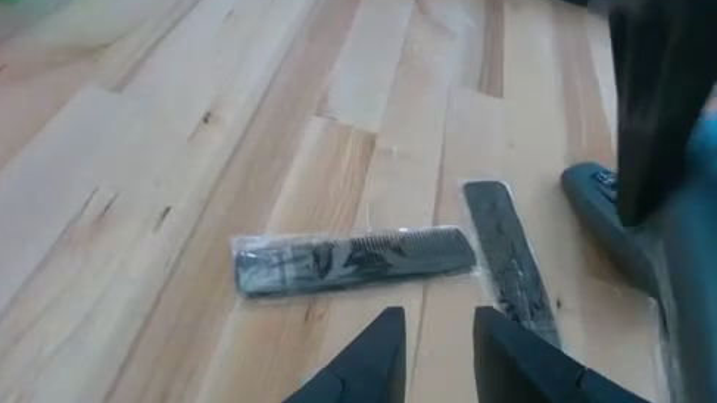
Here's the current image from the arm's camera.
> how long is the thing, the packed dark comb
In m, please.
~0.130 m
> For this image, determine the depth of the packed dark comb. In m, please.
~0.252 m
